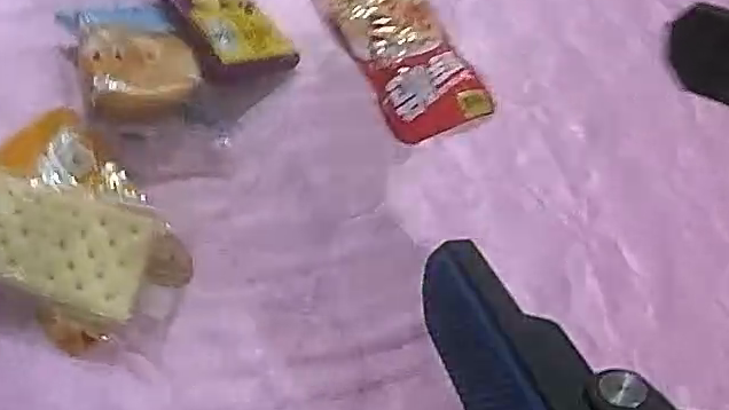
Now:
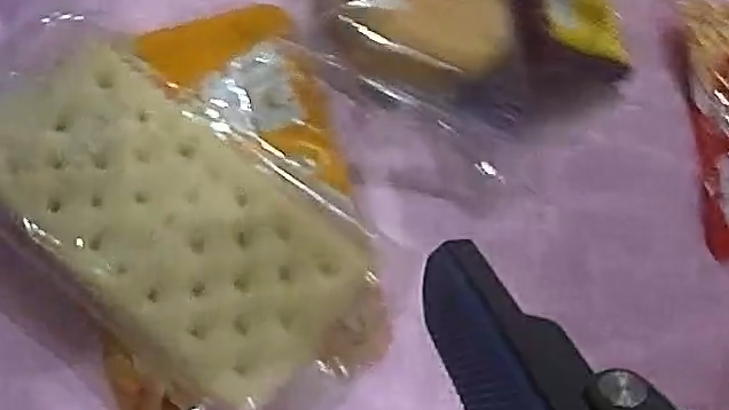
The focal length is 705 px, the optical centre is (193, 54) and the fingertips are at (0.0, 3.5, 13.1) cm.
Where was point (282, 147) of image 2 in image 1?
[91, 181]
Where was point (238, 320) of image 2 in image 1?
[97, 272]
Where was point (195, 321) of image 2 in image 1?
[76, 281]
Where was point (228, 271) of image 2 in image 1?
[83, 251]
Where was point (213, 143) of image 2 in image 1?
[51, 192]
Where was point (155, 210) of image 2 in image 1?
[34, 235]
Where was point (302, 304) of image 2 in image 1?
[127, 252]
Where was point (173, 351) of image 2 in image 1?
[71, 301]
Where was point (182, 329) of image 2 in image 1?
[71, 288]
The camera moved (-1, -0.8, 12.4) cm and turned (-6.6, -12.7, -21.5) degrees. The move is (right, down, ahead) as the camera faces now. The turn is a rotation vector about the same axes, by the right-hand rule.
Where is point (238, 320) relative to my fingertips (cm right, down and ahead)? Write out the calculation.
Same point in image 1: (97, 272)
Lens distortion: small
With the camera's turn undone = (97, 272) rotated by (6.6, 12.7, 21.5) degrees = (196, 165)
Disparity in y = 165 - 320 = -155 px
Pixels from centre = 165 - 54 = 111 px
Depth = (focal length * move down - pixels from centre * move ahead) / disparity = (705 * (-0.8) - 111 * 12.4) / (-155) = (-564 - 1376.4) / (-155) = -1940.4 / (-155) = 12.5 cm
Right of the camera: about 0.9 cm
Down from the camera: about 5.0 cm
Offset = (right, down, depth) - fingertips = (0.9, 5.0, 12.5) - (0.0, 3.5, 13.1) = (0.9, 1.5, -0.6) cm
Is that point where the fingertips would close? maybe
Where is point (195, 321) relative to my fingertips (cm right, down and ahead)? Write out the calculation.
Same point in image 1: (76, 281)
Lens distortion: small
With the camera's turn undone = (76, 281) rotated by (6.6, 12.7, 21.5) degrees = (174, 165)
Disparity in y = 165 - 321 = -156 px
Pixels from centre = 165 - 54 = 111 px
Depth = (focal length * move down - pixels from centre * move ahead) / disparity = (705 * (-0.8) - 111 * 12.4) / (-156) = (-564 - 1376.4) / (-156) = -1940.4 / (-156) = 12.4 cm
Right of the camera: about 0.0 cm
Down from the camera: about 4.9 cm
Offset = (right, down, depth) - fingertips = (0.0, 4.9, 12.4) - (0.0, 3.5, 13.1) = (0.0, 1.4, -0.7) cm
Is that point where the fingertips would close? maybe
